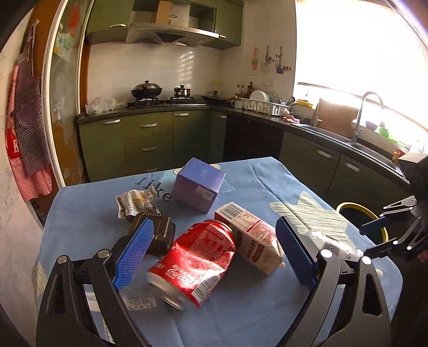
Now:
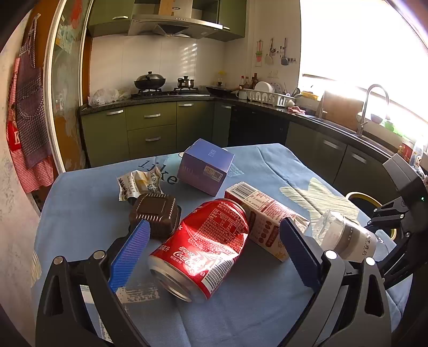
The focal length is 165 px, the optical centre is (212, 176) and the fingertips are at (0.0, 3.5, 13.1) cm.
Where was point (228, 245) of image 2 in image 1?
[216, 262]
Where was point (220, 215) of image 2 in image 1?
[208, 236]
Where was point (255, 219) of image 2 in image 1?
[242, 238]
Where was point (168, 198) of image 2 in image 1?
[163, 217]
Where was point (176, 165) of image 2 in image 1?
[170, 182]
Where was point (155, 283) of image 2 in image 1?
[152, 294]
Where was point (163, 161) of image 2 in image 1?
[159, 178]
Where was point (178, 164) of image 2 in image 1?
[172, 182]
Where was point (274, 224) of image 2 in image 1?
[258, 242]
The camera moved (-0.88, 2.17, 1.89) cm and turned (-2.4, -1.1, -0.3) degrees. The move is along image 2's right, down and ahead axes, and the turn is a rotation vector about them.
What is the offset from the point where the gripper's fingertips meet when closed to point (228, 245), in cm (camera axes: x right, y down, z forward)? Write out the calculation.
Match in image 1: (216, 262)
Lens distortion: too large to triangulate
Depth by eye ≈ 14.8 cm
Right of the camera ≈ 1.5 cm
Down from the camera ≈ 6.7 cm
From the fingertips = (right, down, depth) - fingertips = (1.5, 6.7, 14.8) - (0.0, 3.5, 13.1) = (1.5, 3.2, 1.7) cm
Between the fingers? no
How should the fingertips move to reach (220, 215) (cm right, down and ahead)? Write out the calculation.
Match in image 1: (208, 236)
Lens distortion: too large to triangulate
Depth by eye ≈ 16.4 cm
Right of the camera = (x - centre x) · depth / focal length = (220 - 212) · 16.4 / 165 = 0.8 cm
Down from the camera = (y - centre y) · depth / focal length = (215 - 176) · 16.4 / 165 = 3.9 cm
From the fingertips = (right, down, depth) - fingertips = (0.8, 3.9, 16.4) - (0.0, 3.5, 13.1) = (0.8, 0.4, 3.3) cm
Between the fingers? no
